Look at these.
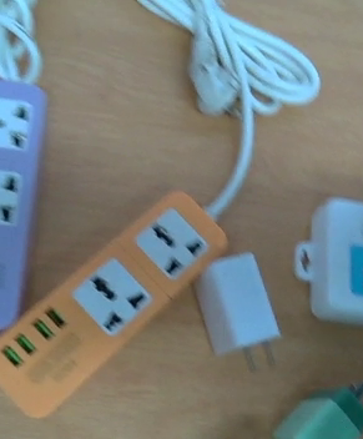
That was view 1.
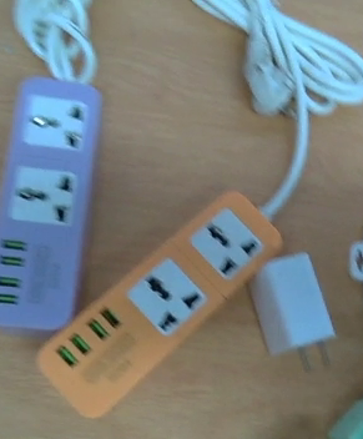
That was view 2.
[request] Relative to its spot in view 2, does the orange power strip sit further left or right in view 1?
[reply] left
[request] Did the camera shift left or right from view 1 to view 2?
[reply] left
